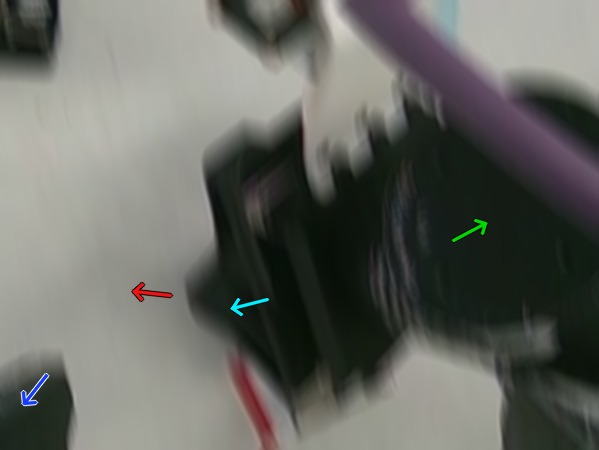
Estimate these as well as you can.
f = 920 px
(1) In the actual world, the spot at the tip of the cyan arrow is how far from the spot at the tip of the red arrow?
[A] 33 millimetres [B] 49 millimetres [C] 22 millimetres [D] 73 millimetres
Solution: B
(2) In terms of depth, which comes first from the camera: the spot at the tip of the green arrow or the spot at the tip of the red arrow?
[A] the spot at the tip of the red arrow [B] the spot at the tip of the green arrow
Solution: B
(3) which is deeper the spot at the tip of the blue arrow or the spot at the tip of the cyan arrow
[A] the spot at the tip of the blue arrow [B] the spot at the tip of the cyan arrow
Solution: B
